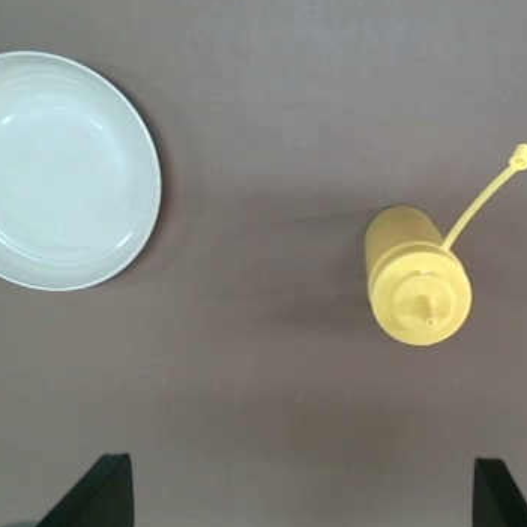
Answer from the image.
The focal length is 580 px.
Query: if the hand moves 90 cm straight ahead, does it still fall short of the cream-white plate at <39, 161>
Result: No.
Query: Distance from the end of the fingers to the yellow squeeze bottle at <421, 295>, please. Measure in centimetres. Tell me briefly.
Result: Approximately 20.3 cm.
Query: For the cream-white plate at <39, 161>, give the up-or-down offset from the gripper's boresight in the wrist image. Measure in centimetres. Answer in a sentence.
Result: Nudge it 10.6 cm up.
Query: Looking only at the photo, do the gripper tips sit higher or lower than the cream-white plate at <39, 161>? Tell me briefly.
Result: In the photo, the gripper tips appear lower than the cream-white plate at <39, 161>.
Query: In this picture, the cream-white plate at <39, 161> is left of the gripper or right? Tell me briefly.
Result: Left, no doubt.
